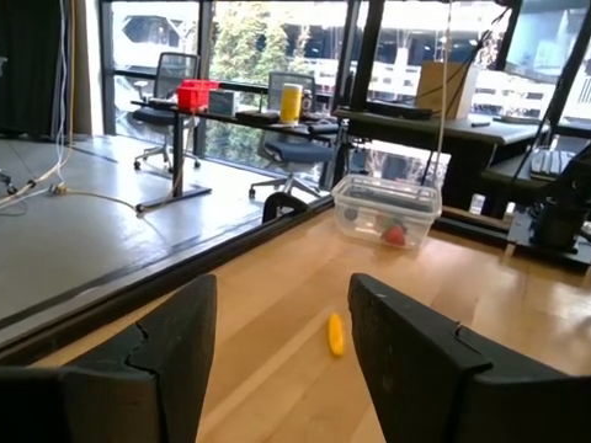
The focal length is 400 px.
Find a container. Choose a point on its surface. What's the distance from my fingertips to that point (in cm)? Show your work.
Where the fingertips would meet: at (285, 295), depth ~ 11.0 cm
Container: at (388, 209), depth ~ 60.2 cm
Forward = object depth - fingertip depth = 60.2 - 11.0 = 49.2 cm
Right of the fingertips ~ 20.1 cm
Down from the fingertips ~ -4.3 cm
Distance = sqrt(forward**2 + right**2 + down**2) = sqrt(49.2**2 + 20.1**2 + (-4.3)**2) = 53.3 cm
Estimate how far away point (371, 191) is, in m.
0.730
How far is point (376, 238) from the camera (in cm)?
63.0
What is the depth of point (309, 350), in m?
0.385
